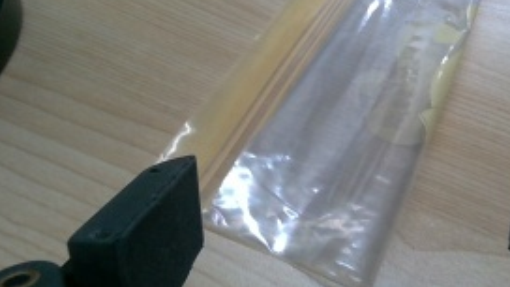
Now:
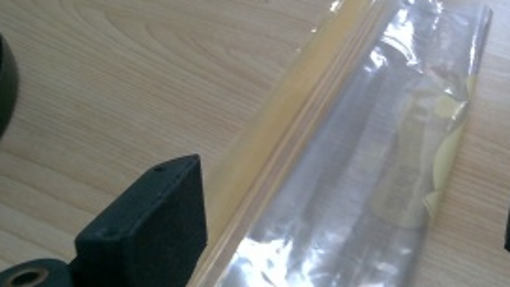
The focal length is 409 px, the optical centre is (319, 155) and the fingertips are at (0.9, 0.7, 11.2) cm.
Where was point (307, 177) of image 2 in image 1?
[305, 99]
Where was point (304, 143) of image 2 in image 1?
[302, 68]
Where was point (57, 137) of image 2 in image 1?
[61, 64]
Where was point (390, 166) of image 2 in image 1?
[388, 89]
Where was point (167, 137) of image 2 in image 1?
[169, 64]
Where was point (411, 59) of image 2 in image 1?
out of view
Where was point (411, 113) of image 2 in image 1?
[410, 42]
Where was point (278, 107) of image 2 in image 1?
[278, 37]
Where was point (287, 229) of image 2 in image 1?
[286, 146]
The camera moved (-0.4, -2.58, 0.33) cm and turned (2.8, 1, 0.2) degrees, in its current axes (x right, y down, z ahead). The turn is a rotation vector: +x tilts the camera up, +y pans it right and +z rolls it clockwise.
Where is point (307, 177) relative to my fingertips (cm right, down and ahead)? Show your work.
Same point in image 1: (305, 99)
Lens distortion: small
With the camera's turn undone = (305, 99) rotated by (-2.8, -1, -0.2) degrees = (298, 119)
Shift in y = 119 - 177 = -58 px
Pixels from centre = 119 - 155 = -36 px
Depth = (focal length × move down - pixels from centre × move ahead) / shift = (409 × (-2.58) - (-36) × 0.33) / (-58) = (-1055.22 - (-11.88)) / (-58) = -1043.34 / (-58) = 18.0 cm
Right of the camera = (x - centre x) × depth / focal length = (307 - 319) × 18.0 / 409 = -0.5 cm
Down from the camera = (y - centre y) × depth / focal length = (177 - 155) × 18.0 / 409 = 1.0 cm
Offset = (right, down, depth) - fingertips = (-0.5, 1.0, 18.0) - (0.9, 0.7, 11.2) = (-1.4, 0.3, 6.8) cm
Between the fingers? no
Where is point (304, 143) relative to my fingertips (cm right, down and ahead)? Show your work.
Same point in image 1: (302, 68)
Lens distortion: small
With the camera's turn undone = (302, 68) rotated by (-2.8, -1, -0.2) degrees = (295, 89)
Shift in y = 89 - 143 = -54 px
Pixels from centre = 89 - 155 = -66 px
Depth = (focal length × move down - pixels from centre × move ahead) / shift = (409 × (-2.58) - (-66) × 0.33) / (-54) = (-1055.22 - (-21.78)) / (-54) = -1033.44 / (-54) = 19.1 cm
Right of the camera = (x - centre x) × depth / focal length = (304 - 319) × 19.1 / 409 = -0.7 cm
Down from the camera = (y - centre y) × depth / focal length = (143 - 155) × 19.1 / 409 = -0.6 cm
Offset = (right, down, depth) - fingertips = (-0.7, -0.6, 19.1) - (0.9, 0.7, 11.2) = (-1.6, -1.3, 7.9) cm
Between the fingers? no
